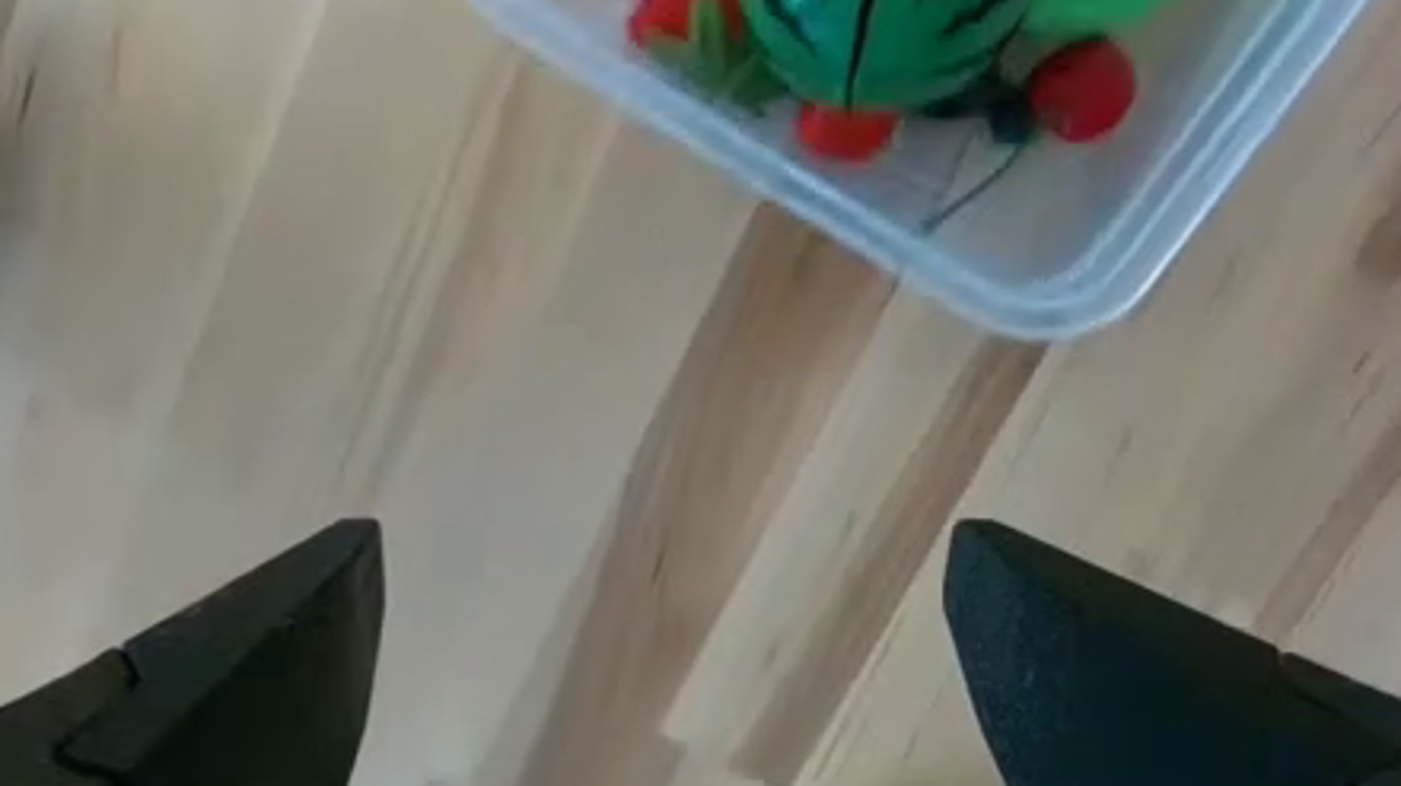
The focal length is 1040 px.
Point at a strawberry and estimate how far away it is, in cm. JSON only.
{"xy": [689, 23], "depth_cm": 23.9}
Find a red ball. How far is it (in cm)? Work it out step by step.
Position in the image: (1084, 81)
Endpoints: (1060, 53), (1111, 129)
Apparent size = sqrt((1111 - 1060)^2 + (129 - 53)^2) = 92 px
Real size ≈ 2.2 cm
Distance from the camera = focal length * real size / apparent size = 1040 * 2.2 / 92 = 24.9 cm
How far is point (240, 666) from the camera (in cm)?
7.2
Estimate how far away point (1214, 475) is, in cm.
28.4
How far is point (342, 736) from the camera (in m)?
0.093
